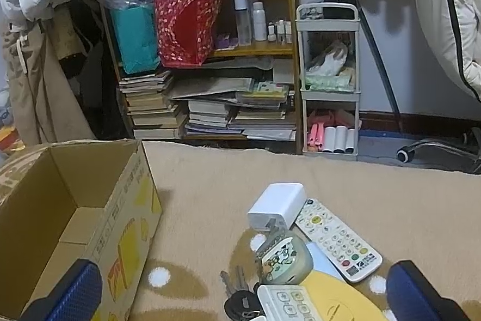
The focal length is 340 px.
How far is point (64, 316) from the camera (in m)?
0.078
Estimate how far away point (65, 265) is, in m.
0.362
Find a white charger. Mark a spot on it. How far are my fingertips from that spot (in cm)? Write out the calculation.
Where the fingertips would meet: pixel (246, 258), depth ≈ 12.9 cm
White charger: pixel (283, 200), depth ≈ 39.1 cm
Ahead = object depth − fingertip depth = 39.1 − 12.9 = 26.2 cm
Right of the fingertips ≈ 4.5 cm
Down from the fingertips ≈ 0.4 cm
Total distance = √(ahead² + right² + down²) = √(26.2² + 4.5² + 0.4²) = 26.6 cm
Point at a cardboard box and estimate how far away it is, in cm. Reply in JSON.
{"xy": [86, 200], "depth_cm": 43.8}
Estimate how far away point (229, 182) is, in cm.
48.4
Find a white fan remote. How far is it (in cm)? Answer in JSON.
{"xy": [355, 259], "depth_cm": 31.6}
